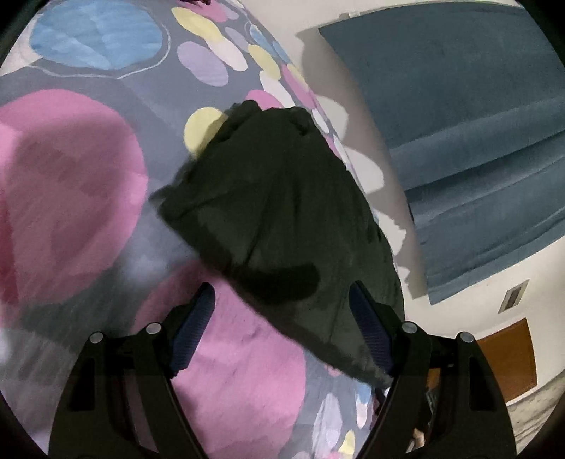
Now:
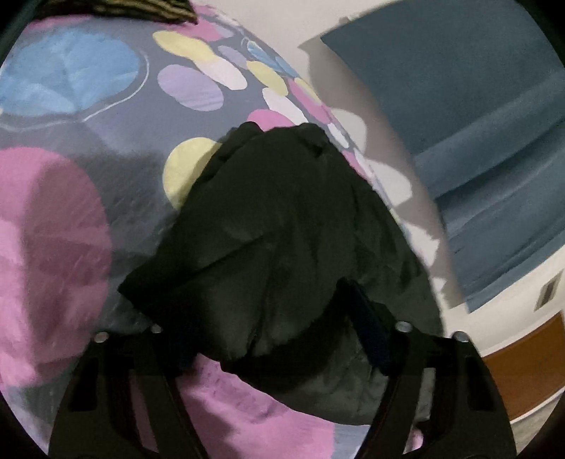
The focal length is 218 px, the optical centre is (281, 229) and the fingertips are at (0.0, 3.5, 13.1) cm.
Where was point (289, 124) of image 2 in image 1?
[281, 106]
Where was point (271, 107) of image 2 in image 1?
[265, 89]
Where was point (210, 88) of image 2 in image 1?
[218, 66]
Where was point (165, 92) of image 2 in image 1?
[183, 65]
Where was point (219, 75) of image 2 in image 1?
[225, 55]
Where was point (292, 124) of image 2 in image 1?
[283, 106]
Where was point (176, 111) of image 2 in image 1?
[192, 82]
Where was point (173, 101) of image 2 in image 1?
[189, 73]
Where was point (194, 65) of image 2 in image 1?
[205, 43]
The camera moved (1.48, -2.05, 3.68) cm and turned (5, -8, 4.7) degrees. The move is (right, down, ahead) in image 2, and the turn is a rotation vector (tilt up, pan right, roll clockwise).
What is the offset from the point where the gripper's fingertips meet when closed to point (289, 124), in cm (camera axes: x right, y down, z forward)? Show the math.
Same point in image 1: (281, 106)
Lens distortion: too large to triangulate
Depth: about 29.3 cm
Right of the camera: about 1.1 cm
Down from the camera: about -15.5 cm
From the fingertips = (right, down, depth) - fingertips = (1.1, -15.5, 29.3) - (0.0, 3.5, 13.1) = (1.1, -19.0, 16.2) cm
Between the fingers? no
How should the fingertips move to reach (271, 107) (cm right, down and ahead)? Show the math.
Same point in image 1: (265, 89)
Lens distortion: too large to triangulate
Depth: about 27.7 cm
Right of the camera: about -1.5 cm
Down from the camera: about -17.6 cm
From the fingertips = (right, down, depth) - fingertips = (-1.5, -17.6, 27.7) - (0.0, 3.5, 13.1) = (-1.5, -21.1, 14.6) cm
Between the fingers? no
